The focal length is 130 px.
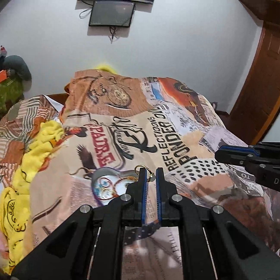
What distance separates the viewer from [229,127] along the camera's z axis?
189.5 centimetres

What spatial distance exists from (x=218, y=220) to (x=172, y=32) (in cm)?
157.8

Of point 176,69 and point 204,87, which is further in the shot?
point 204,87

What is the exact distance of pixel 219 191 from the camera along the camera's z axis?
212 millimetres

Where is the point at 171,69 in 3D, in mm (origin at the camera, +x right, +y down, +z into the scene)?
(360, -827, 1376)

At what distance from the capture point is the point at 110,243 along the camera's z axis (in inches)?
1.78

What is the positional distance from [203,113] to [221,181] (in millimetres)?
486

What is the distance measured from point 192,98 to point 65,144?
2.256 feet

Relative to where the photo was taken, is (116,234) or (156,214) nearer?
(116,234)

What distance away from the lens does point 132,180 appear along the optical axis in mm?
237

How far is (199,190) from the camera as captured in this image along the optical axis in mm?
211

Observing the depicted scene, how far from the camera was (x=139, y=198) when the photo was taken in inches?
3.18

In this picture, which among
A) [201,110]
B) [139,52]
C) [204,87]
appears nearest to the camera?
[201,110]

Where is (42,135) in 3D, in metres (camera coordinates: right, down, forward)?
(-0.351, -0.015, 0.382)

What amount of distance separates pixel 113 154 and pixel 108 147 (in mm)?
22

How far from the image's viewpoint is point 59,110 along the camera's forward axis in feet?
2.513

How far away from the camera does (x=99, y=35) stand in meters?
0.963
